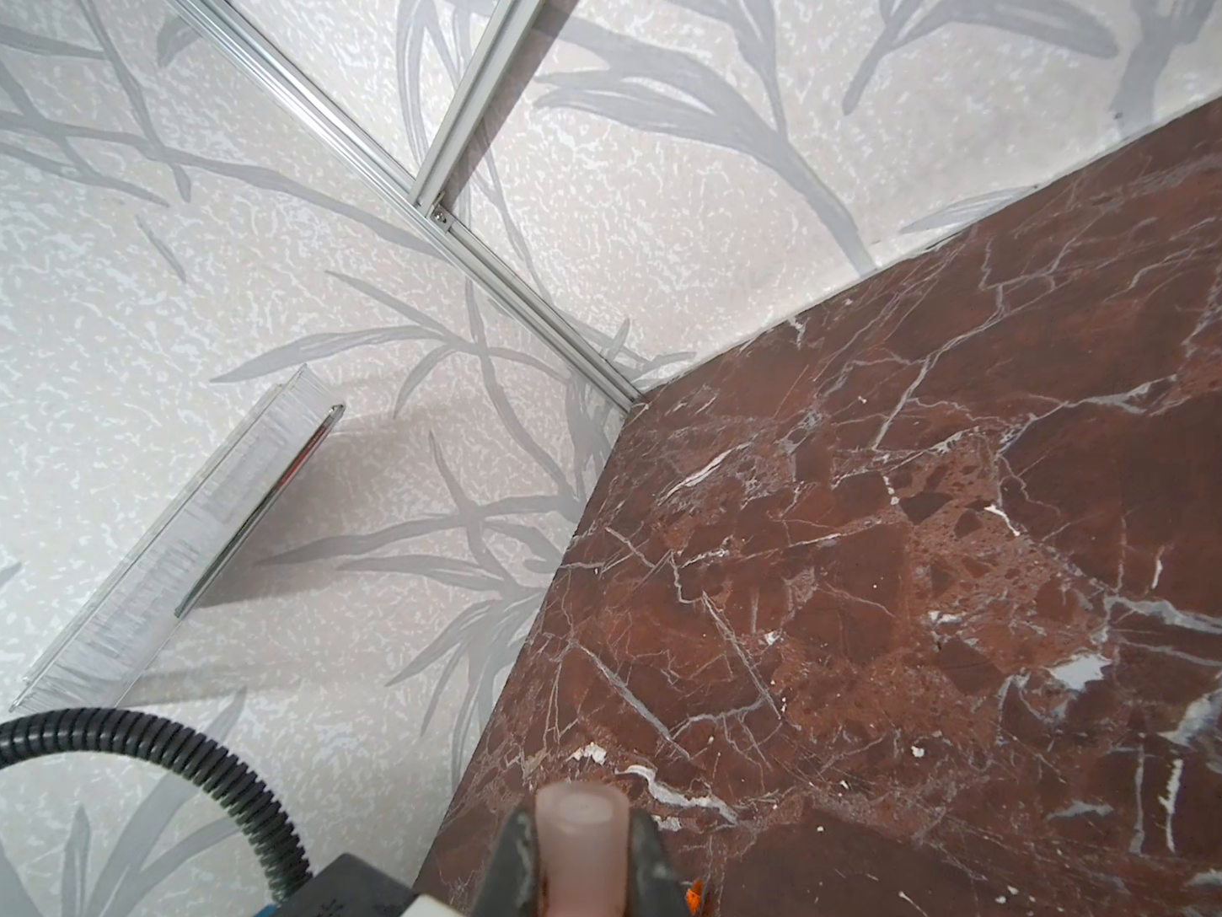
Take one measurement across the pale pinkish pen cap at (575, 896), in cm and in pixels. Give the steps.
Actual span ≈ 1.0 cm
Endpoints: (546, 896), (624, 898)
Span in pixels = √((624 - 546)² + (898 - 896)²) = 78 px
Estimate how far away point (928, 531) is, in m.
0.35
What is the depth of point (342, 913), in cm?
12.3
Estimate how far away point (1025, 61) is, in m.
0.41
